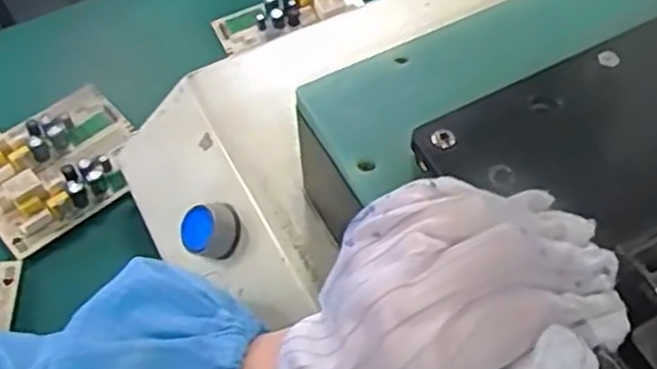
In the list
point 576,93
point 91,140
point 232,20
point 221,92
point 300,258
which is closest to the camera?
point 576,93

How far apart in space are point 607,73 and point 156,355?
0.213 metres

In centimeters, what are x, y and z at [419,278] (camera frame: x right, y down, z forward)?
(2.9, 2.9, 24.0)

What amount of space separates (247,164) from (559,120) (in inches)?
6.83

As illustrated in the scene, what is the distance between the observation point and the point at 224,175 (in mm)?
416

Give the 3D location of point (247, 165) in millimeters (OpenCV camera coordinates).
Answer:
(-44, -10, 416)

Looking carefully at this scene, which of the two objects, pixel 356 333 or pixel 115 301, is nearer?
pixel 356 333

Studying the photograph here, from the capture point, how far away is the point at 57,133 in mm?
508

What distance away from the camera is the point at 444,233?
0.812 feet

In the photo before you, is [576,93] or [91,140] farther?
[91,140]

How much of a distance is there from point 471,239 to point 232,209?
0.190 m

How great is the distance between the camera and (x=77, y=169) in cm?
48.5

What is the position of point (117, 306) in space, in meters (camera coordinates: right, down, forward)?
(-0.089, 0.051, 0.322)

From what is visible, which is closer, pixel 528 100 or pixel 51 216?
pixel 528 100

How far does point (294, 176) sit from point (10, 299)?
0.192m

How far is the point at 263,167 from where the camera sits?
412 millimetres

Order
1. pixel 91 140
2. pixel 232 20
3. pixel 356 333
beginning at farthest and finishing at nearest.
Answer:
pixel 232 20, pixel 91 140, pixel 356 333

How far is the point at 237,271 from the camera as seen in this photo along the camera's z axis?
398 millimetres

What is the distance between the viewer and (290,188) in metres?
0.402

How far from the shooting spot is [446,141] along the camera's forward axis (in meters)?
0.301

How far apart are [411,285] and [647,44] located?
162 millimetres

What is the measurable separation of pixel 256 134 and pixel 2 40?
0.885 feet

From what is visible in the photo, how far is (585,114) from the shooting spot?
31.0 cm
